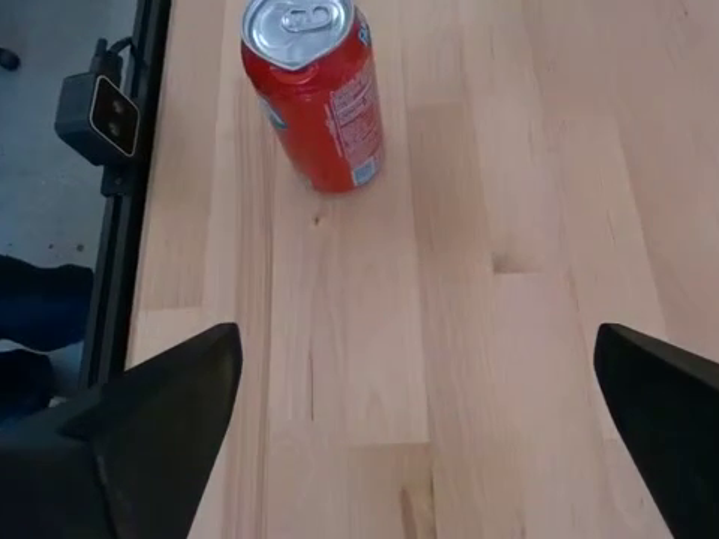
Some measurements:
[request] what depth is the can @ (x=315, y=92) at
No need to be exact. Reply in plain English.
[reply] 0.23 m.
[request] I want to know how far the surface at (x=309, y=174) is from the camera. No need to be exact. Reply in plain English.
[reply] Its depth is about 0.31 m.
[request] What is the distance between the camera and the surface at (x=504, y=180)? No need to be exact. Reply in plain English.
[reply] It's roughly 0.32 m from the lens.
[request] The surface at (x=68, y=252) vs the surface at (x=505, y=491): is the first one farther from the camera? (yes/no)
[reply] Yes.
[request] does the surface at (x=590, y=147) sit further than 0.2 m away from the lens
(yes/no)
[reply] Yes.
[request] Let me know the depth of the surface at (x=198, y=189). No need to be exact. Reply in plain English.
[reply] Looks like 0.35 m.
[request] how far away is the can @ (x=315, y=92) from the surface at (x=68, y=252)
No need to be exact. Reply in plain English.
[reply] Straight line: 1.30 m.
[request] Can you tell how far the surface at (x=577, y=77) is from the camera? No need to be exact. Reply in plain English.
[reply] Estimated at 0.34 m.
